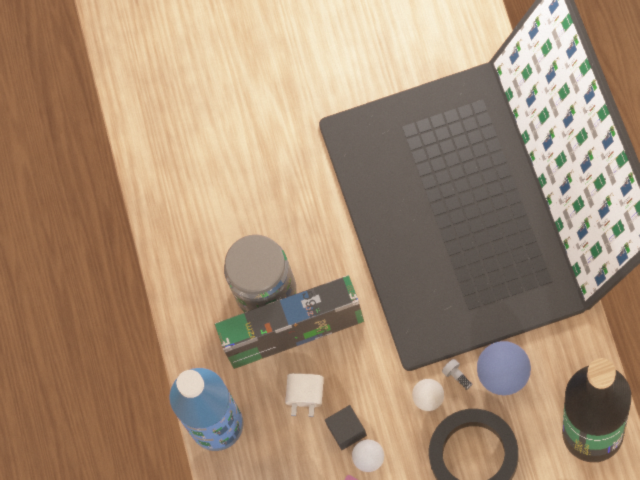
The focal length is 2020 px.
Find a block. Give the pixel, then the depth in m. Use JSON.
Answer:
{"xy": [345, 427], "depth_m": 2.484}

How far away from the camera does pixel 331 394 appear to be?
99.88 inches

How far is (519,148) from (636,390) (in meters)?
0.676

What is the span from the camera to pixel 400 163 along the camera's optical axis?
2611mm

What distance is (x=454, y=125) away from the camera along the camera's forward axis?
8.594 ft

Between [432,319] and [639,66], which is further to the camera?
[639,66]

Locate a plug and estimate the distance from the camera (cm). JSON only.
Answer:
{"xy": [304, 392], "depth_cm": 251.5}

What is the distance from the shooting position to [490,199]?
2.584m

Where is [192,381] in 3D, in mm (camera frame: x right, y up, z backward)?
(-147, -164, -2336)

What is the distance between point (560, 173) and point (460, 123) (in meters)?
0.166

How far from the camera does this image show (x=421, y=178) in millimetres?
2601

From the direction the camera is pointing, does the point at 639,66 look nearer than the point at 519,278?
No

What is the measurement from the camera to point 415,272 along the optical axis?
2.564m

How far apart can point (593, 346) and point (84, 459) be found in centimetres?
99.3

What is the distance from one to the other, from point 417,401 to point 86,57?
3.799ft

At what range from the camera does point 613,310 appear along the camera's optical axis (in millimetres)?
3174

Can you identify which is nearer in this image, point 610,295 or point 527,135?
point 527,135

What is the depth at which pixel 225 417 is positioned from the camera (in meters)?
2.420

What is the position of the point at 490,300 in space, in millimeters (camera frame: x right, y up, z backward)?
(215, -76, -2542)
